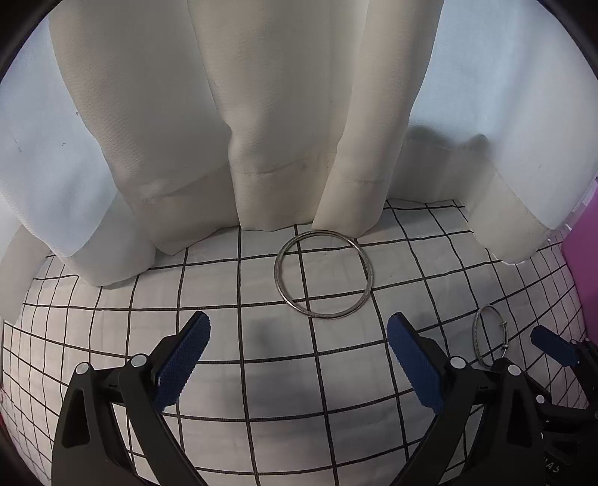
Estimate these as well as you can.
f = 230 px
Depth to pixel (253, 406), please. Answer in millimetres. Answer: approximately 113 millimetres
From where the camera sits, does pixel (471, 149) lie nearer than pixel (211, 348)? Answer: nope
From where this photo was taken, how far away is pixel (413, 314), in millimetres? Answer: approximately 146 millimetres
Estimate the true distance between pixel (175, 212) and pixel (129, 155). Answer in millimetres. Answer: approximately 57 millimetres
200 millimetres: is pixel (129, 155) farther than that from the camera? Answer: nope
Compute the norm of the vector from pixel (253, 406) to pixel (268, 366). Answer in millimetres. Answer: approximately 29 millimetres
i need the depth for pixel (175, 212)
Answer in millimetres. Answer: approximately 146 millimetres
